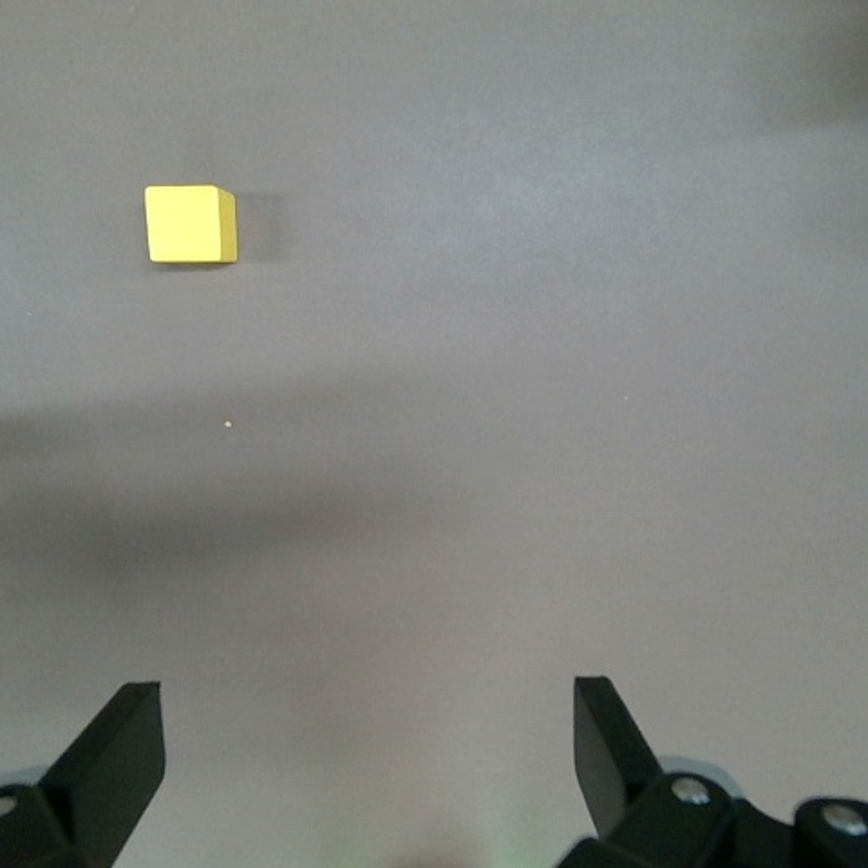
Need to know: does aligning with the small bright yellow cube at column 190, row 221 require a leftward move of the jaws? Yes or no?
yes
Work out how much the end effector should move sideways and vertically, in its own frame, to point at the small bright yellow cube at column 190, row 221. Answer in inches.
left 5, up 7
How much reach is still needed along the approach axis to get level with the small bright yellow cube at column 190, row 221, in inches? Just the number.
13
